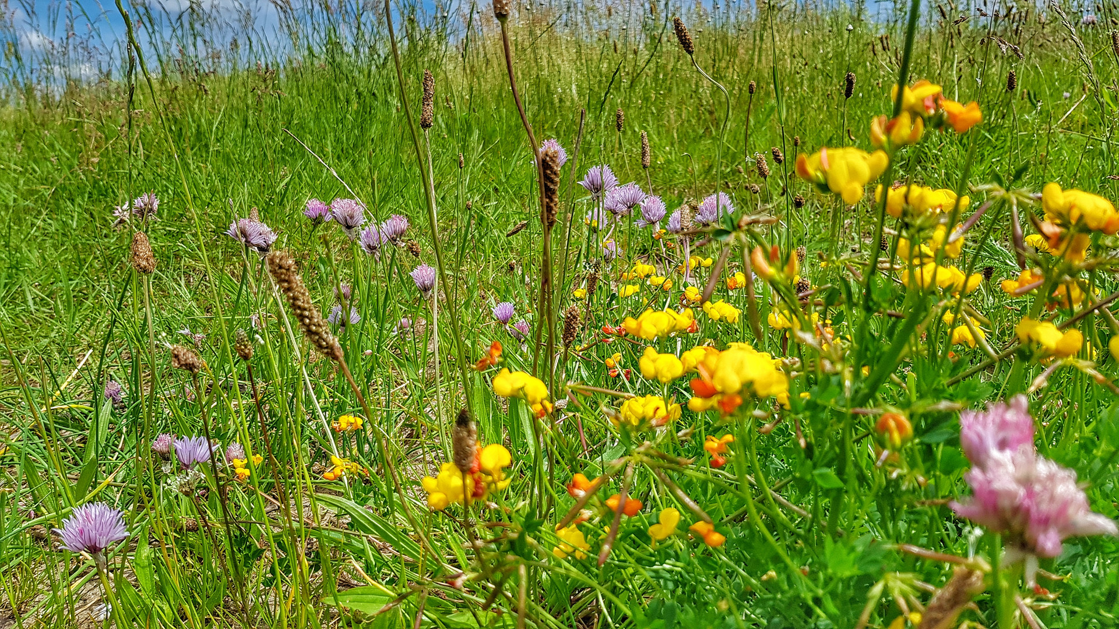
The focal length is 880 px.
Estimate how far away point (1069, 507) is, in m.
0.160
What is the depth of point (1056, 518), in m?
0.160
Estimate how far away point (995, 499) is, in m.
0.165
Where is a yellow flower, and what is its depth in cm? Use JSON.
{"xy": [841, 170], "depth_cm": 22.3}
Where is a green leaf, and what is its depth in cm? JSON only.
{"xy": [374, 525], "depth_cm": 36.7}
